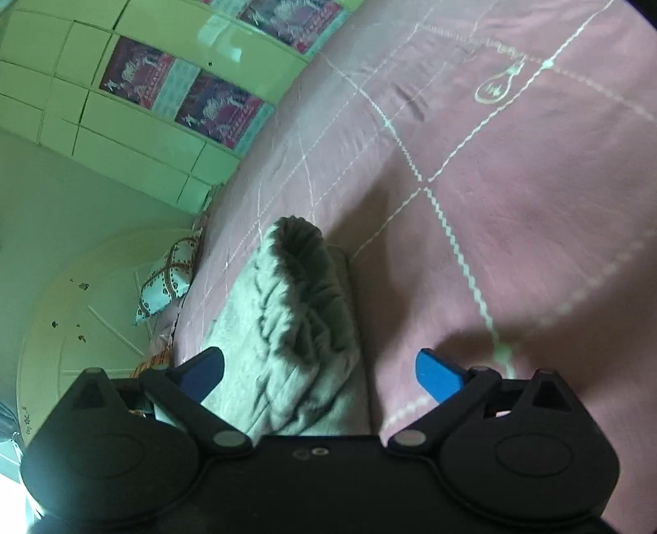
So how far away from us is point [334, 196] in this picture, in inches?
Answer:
Somewhere near 13.2 inches.
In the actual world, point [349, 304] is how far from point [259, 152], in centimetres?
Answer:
Around 87.0 centimetres, point to point.
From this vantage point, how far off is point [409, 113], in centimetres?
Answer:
Depth: 26.4 centimetres.
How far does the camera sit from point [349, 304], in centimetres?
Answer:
Approximately 22.1 centimetres.
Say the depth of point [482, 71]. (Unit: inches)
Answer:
It's about 7.4 inches away.
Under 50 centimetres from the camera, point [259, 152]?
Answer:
No.
